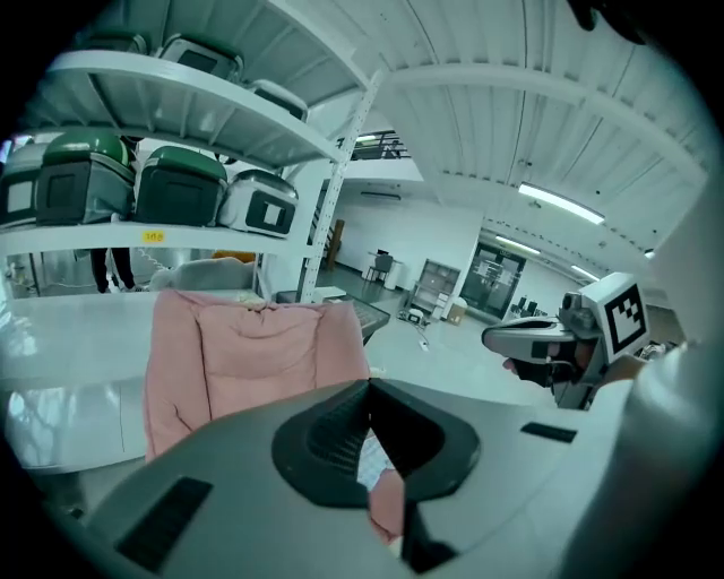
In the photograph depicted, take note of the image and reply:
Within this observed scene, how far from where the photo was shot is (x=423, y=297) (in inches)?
164.94

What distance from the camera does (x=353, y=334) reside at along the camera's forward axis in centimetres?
57.8

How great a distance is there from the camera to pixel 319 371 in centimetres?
53.5

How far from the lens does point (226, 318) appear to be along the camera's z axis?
1.318 feet

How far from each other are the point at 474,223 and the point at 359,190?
3224 mm

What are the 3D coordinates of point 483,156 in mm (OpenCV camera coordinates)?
(1661, -1885, 1738)

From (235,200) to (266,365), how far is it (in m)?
0.59

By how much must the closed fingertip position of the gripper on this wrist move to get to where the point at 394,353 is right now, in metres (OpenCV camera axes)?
(0.403, 0.851, 2.218)

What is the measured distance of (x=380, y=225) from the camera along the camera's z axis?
4.43 metres

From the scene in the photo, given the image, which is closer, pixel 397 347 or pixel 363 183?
pixel 397 347

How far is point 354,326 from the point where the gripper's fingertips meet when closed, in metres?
0.49

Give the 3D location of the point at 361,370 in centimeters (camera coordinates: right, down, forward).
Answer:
(-1.3, 26.2, 52.4)

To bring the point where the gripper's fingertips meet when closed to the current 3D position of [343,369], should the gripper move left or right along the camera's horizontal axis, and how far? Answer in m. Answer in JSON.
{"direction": "left", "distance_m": 0.080}

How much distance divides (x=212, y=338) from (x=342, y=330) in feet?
1.32

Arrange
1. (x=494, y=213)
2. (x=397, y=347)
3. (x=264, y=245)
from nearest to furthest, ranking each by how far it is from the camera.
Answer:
(x=264, y=245)
(x=397, y=347)
(x=494, y=213)

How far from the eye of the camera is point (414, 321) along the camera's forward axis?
3.44m

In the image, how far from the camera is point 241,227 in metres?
0.55

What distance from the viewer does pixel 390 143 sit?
322.3 cm

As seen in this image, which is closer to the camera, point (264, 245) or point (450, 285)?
point (264, 245)

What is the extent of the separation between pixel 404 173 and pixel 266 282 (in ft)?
10.70

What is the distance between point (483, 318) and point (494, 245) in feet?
7.67

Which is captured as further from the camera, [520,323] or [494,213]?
[494,213]

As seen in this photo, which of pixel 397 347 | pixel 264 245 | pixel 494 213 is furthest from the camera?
pixel 494 213

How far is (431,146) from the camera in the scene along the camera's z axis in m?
1.98

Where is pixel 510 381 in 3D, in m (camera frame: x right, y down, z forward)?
(2.482, 1.567, 2.175)

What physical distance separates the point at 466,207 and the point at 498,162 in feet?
6.04

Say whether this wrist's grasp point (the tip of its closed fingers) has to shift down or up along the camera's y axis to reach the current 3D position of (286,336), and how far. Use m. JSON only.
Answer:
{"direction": "down", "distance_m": 0.090}
